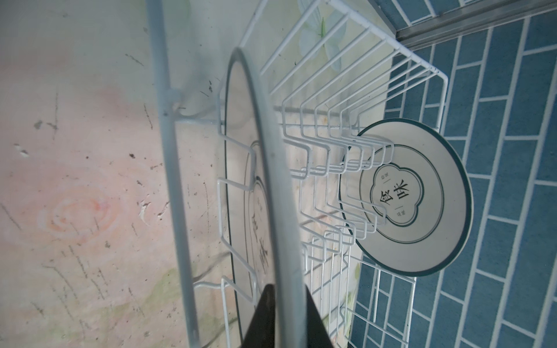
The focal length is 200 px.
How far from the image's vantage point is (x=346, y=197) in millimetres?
325

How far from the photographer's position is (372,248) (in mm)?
275

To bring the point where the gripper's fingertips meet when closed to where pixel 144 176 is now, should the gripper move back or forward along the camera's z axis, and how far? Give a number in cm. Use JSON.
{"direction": "forward", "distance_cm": 6.4}

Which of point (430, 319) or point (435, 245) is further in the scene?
point (430, 319)

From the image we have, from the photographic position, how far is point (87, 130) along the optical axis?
134 millimetres

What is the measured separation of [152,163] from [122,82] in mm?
58

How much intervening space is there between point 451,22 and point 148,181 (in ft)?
1.83

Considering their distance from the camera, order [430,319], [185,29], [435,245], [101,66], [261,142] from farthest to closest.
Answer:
[430,319] → [435,245] → [185,29] → [101,66] → [261,142]

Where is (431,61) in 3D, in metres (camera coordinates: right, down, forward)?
(0.312, -0.239, 0.412)

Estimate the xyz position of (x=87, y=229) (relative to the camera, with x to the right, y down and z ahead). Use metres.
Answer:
(-0.142, 0.032, 0.142)

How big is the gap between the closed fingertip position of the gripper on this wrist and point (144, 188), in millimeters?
138

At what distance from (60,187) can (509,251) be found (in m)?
0.56

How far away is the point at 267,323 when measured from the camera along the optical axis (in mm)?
69

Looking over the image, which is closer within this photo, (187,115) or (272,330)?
(272,330)

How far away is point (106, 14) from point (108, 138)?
7.7 cm

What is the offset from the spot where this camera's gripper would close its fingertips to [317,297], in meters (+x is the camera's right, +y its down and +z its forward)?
(0.060, 0.138, 0.249)

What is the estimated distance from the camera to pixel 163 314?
184 millimetres

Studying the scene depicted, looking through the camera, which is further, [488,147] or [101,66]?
[488,147]

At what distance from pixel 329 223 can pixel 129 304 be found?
10.74 inches

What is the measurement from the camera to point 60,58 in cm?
12.2

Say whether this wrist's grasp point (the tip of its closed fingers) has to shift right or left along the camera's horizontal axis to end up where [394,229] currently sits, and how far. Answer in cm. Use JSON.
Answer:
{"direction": "right", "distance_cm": 14.6}

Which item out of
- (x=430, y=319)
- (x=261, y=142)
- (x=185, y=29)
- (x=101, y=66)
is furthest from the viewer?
(x=430, y=319)

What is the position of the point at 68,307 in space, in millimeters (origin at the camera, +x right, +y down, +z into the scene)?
(-155, 84, 141)

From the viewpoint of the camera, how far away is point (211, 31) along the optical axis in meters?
0.17

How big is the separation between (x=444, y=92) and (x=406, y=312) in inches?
16.74

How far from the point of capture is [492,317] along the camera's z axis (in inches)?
13.15

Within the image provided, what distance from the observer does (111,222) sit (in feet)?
0.49
